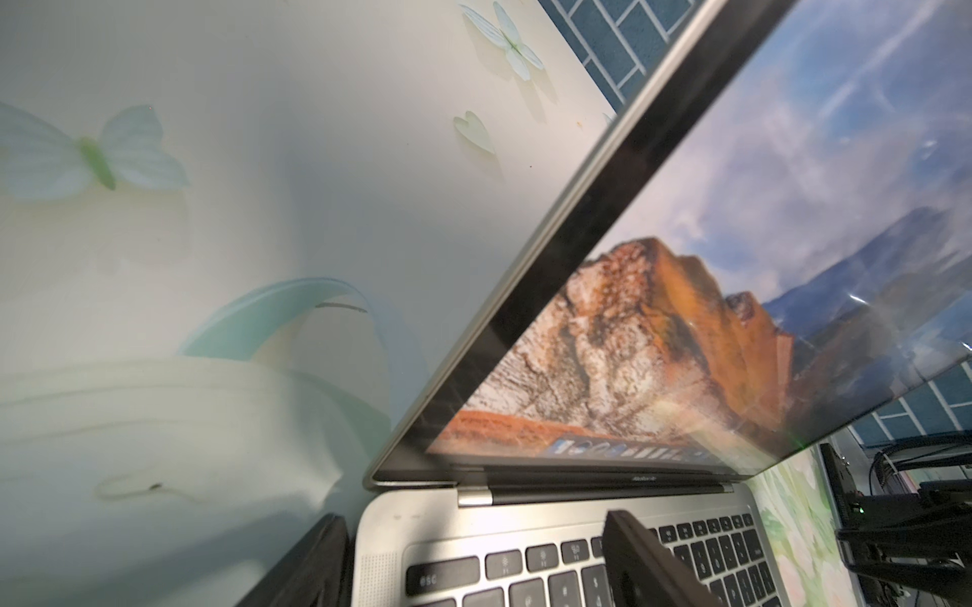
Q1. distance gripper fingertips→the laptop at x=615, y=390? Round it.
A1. ~5 cm

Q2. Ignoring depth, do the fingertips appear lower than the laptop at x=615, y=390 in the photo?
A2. yes

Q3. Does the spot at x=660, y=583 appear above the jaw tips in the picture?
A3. no

